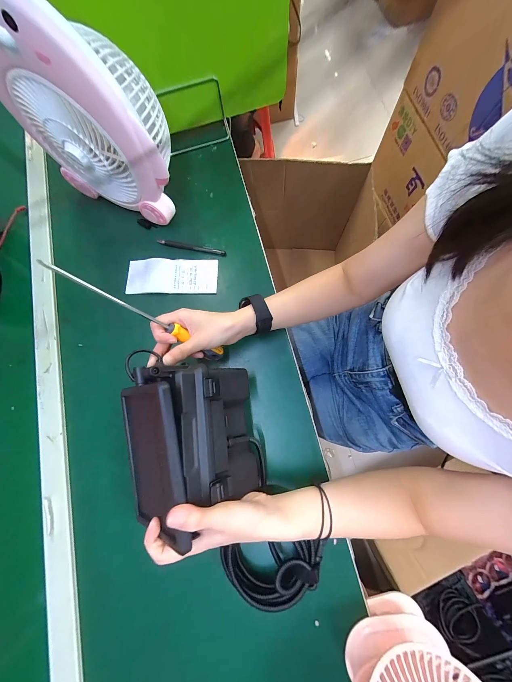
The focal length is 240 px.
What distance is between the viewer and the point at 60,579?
0.357 m

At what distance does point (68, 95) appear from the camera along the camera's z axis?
0.970 feet

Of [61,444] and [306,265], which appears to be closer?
[61,444]

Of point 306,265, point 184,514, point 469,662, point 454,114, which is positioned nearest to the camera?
point 184,514

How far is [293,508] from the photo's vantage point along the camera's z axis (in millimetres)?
291

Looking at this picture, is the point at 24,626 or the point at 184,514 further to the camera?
the point at 24,626

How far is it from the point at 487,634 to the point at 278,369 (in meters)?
1.008

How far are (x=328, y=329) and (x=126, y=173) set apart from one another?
1.489ft

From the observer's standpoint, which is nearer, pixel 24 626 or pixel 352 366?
pixel 352 366

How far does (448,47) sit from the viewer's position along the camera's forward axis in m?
0.539

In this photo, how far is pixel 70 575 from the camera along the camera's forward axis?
1.157 feet

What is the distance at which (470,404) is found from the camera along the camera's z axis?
227 millimetres

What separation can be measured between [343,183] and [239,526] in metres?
1.097

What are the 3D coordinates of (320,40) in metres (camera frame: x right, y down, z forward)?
(0.357, -1.654, 1.347)

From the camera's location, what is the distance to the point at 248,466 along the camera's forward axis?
32.6 cm

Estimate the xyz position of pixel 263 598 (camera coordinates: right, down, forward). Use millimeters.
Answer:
(10, 329, 313)

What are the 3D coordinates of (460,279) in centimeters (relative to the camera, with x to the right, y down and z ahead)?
(18.2, -5.5, 21.8)

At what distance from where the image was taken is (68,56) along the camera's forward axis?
25.4 centimetres

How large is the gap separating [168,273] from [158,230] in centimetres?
10.1

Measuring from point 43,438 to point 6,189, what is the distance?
4.190 feet

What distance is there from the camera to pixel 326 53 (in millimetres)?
1460

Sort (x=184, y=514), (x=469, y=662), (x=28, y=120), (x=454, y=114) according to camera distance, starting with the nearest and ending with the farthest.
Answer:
(x=184, y=514), (x=28, y=120), (x=454, y=114), (x=469, y=662)

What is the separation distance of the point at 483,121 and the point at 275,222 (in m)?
0.637
